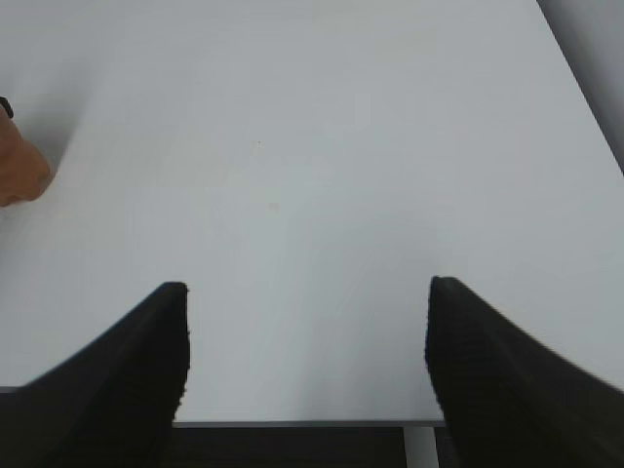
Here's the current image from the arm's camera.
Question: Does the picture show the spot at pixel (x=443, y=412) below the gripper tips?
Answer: Yes

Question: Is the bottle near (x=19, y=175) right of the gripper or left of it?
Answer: Left

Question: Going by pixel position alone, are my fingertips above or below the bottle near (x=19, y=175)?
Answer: Below

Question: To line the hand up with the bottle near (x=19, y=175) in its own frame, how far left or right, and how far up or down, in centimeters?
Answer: 23.4 centimeters to the left and 6.0 centimeters down

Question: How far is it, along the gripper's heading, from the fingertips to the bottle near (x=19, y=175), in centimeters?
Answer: 28.4 centimeters

